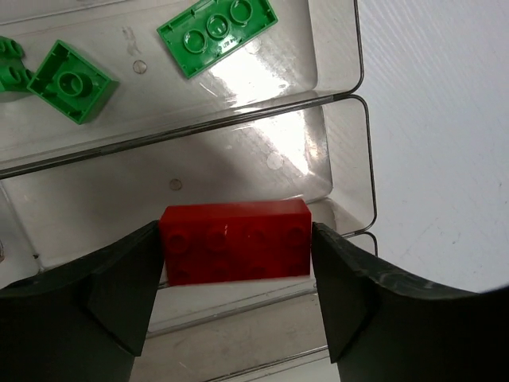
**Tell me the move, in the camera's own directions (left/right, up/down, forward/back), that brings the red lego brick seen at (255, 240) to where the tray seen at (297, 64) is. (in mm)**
30 mm right, 107 mm up, 71 mm forward

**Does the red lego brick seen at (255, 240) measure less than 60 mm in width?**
yep

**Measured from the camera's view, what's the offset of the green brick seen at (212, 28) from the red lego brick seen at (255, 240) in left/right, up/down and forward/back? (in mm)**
24 mm left, 118 mm up, 47 mm forward

